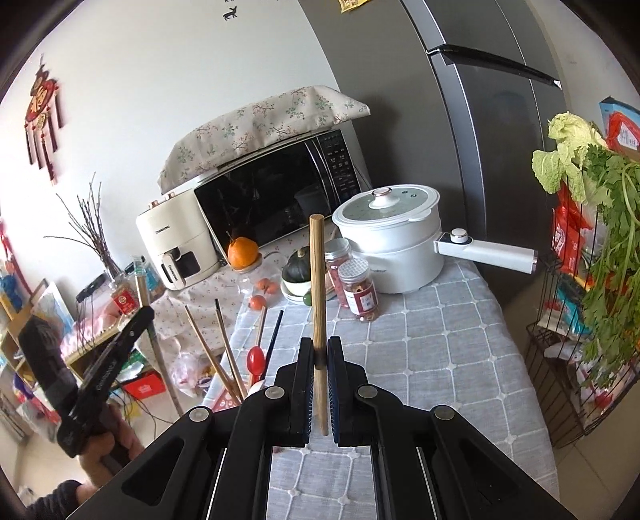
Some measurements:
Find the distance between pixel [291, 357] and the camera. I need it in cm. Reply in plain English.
Maybe 47.2 centimeters.
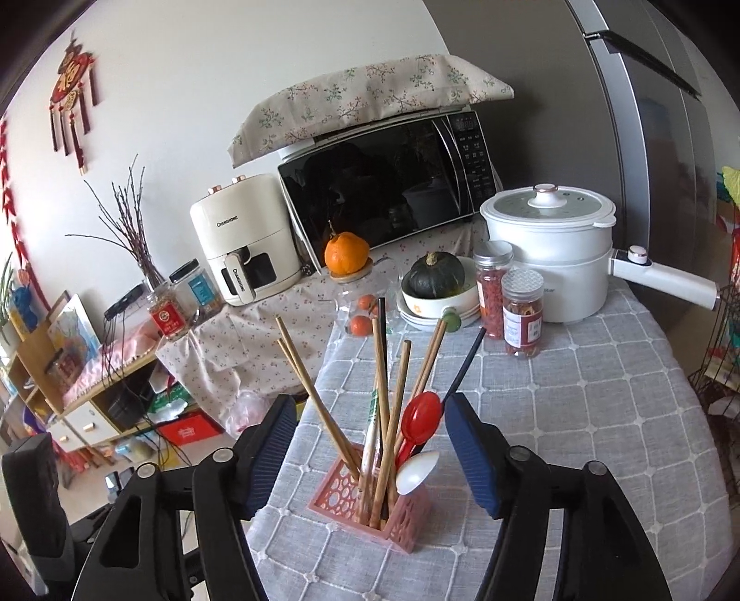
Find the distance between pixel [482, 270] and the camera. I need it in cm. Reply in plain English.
Maybe 36.6 centimeters.
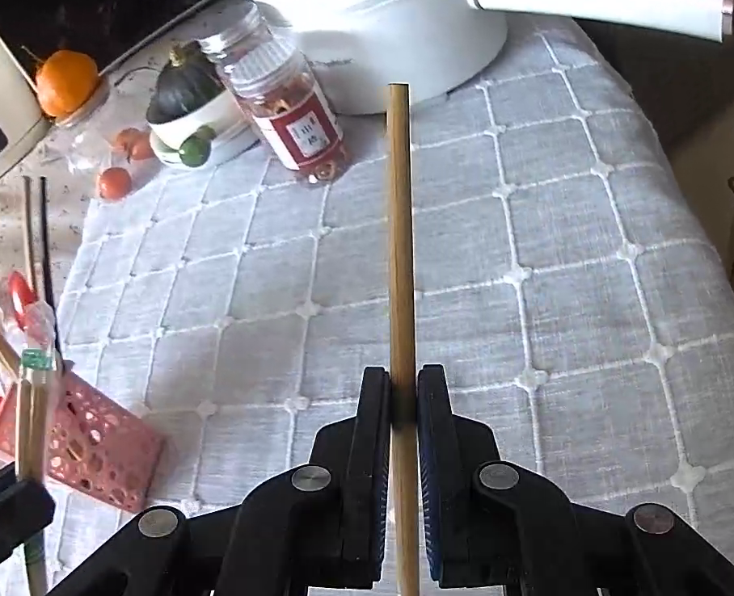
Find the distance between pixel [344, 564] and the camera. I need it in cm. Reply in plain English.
Maybe 7.1 centimeters.
